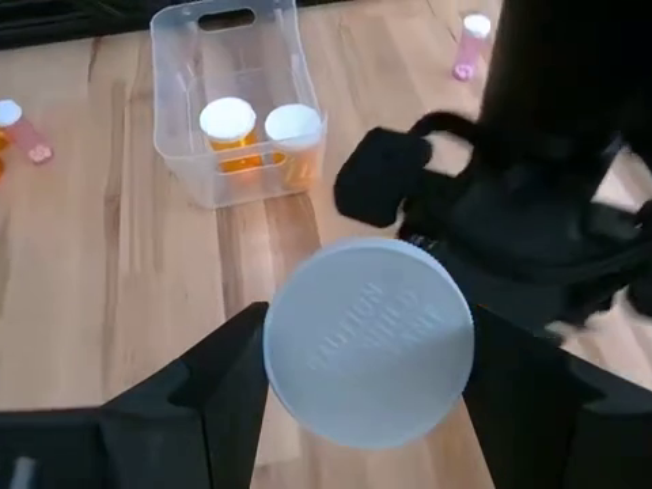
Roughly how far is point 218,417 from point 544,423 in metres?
0.050

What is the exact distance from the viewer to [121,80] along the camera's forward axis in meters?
0.491

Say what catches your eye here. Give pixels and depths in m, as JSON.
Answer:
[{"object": "round white cap", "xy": [368, 356], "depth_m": 0.092}]

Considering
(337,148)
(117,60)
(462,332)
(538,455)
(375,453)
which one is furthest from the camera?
(117,60)

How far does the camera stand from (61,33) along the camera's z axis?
0.521 meters

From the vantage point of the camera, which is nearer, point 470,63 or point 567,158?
point 567,158

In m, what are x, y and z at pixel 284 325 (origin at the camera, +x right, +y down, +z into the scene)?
(-0.009, 0.017, 0.093)

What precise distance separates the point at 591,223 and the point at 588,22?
0.076 metres

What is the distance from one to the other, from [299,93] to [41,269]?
29.5 centimetres

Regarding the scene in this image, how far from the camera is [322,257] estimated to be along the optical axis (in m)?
0.091

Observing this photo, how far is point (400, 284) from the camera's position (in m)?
0.090

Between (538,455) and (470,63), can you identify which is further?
(470,63)

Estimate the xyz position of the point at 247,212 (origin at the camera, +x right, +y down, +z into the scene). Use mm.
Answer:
(-71, -29, 402)

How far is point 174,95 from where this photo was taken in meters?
0.439

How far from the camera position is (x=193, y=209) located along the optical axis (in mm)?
405

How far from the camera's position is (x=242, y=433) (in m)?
0.079

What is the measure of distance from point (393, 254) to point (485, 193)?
118 mm

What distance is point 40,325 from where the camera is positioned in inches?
13.91
